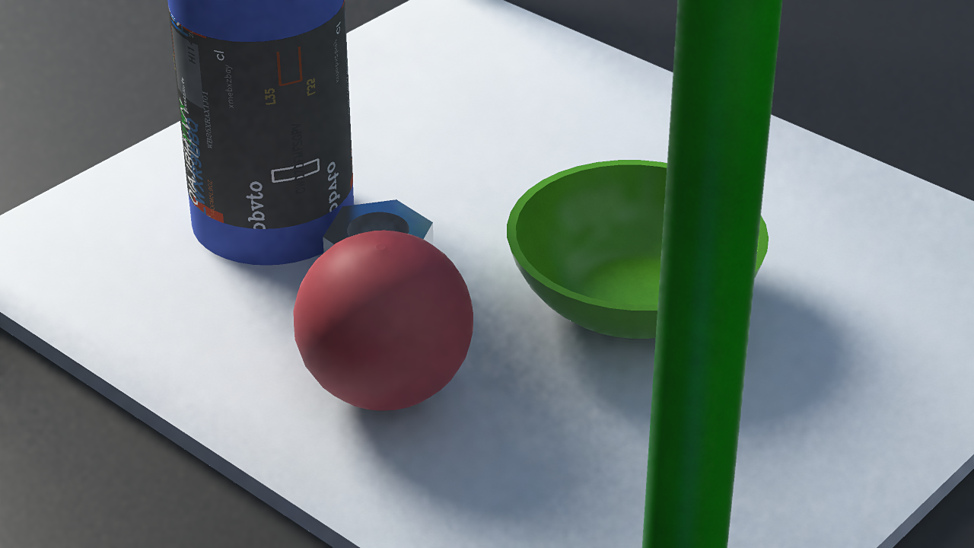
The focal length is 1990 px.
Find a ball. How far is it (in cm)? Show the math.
Location: (383, 320)
Edges: (383, 230), (383, 410)
Span in pixels = 410 − 230 = 180 px
Physical span ≈ 5.3 cm
Distance = focal length × physical span / span in pixels = 1990 × 5.3 / 180 = 58.6 cm
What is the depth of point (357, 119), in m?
0.747
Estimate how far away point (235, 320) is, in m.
0.648
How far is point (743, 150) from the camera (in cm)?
38.8
